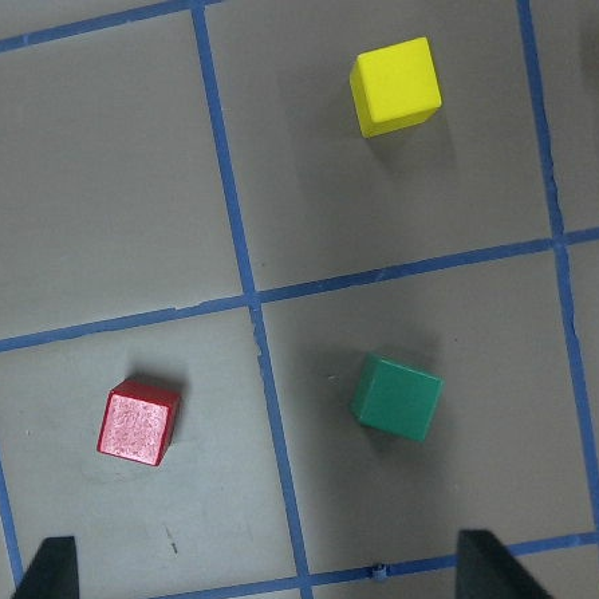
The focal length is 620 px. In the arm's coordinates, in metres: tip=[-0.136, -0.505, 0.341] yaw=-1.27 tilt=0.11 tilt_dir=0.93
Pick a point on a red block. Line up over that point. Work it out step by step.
Red block: pixel (137, 428)
Where the gripper would land: (262, 385)
Offset right in the picture ≈ -0.094 m
Offset up in the picture ≈ -0.025 m
Picture right, in the arm's axes = (cos(yaw), sin(yaw)) = (cos(-1.27), sin(-1.27)) = (0.296, -0.955)
Picture up, in the arm's axes = (-sin(yaw), cos(yaw)) = (0.955, 0.296)
Move = offset right × picture right + offset up × picture up = -0.094 × (0.296, -0.955) + (-0.025) × (0.955, 0.296) = (-0.052, 0.082) m
New position = tip + move = (-0.136, -0.505) + (-0.052, 0.082) = (-0.188, -0.423) m
Length of the move = √((-0.052)² + 0.082²) = 0.097 m
Already lined up (within 0.02 m)? 0.097 ≥ 0.02, so no
